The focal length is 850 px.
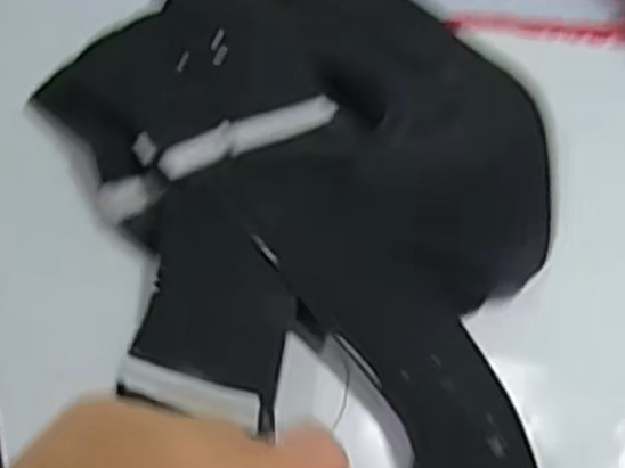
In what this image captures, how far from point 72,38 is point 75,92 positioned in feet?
0.19

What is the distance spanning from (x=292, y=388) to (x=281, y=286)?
0.05 meters

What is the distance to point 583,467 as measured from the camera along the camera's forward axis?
1.361 feet

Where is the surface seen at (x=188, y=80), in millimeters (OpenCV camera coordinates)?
(-77, -95, 519)

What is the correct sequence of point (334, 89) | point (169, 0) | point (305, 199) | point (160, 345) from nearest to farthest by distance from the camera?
point (160, 345) → point (305, 199) → point (334, 89) → point (169, 0)

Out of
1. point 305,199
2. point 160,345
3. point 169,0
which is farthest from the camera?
point 169,0

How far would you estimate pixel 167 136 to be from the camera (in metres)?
0.47

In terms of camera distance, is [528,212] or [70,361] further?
[528,212]

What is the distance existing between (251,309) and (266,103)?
0.493ft

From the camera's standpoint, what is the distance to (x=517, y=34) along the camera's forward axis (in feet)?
1.94

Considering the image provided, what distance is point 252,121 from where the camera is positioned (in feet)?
1.60

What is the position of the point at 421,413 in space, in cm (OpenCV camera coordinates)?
(4.9, 8.3, 39.7)

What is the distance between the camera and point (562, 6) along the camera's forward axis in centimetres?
63.1

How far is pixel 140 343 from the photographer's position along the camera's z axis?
377 millimetres

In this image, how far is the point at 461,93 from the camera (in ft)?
1.74

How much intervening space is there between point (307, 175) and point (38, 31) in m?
0.23

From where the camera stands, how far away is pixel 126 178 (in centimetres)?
46.6

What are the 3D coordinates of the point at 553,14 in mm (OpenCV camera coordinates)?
(172, -159, 625)

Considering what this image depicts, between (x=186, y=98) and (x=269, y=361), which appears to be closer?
(x=269, y=361)

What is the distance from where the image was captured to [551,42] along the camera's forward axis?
1.953 feet

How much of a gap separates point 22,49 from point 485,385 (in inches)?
14.29

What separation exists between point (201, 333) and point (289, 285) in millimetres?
55

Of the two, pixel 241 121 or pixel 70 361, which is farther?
pixel 241 121
